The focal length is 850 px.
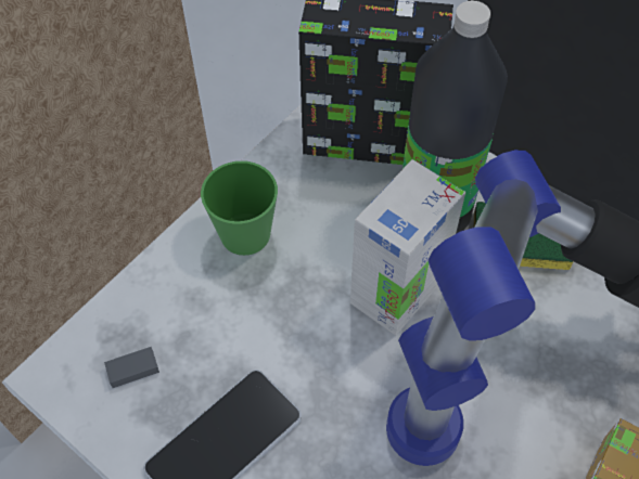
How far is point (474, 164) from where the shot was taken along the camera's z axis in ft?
2.896

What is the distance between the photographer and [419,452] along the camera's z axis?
0.827 m

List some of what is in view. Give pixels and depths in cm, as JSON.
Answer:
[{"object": "phone", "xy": [222, 442], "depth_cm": 85.9}, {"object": "block", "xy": [131, 367], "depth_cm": 89.6}, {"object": "cup", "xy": [241, 202], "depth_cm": 99.7}, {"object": "box", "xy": [362, 72], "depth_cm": 92.4}]

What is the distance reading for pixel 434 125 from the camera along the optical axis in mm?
831

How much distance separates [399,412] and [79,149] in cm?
73.1

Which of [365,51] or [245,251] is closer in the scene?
[365,51]

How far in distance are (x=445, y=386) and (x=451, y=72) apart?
290 mm

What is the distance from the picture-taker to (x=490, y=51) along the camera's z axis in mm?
784

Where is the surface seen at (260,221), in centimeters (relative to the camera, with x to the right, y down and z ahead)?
(-6.4, -1.9, 91.9)

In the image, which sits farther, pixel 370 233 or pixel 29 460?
pixel 29 460

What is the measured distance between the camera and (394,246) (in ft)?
2.598

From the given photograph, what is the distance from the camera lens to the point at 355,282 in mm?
904

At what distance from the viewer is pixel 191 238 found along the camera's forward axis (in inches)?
39.31

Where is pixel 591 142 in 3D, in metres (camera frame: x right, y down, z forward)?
(0.462, -0.165, 1.455)

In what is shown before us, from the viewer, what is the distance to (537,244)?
0.964 meters

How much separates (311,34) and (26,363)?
46.9 centimetres

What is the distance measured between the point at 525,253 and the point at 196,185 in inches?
34.51
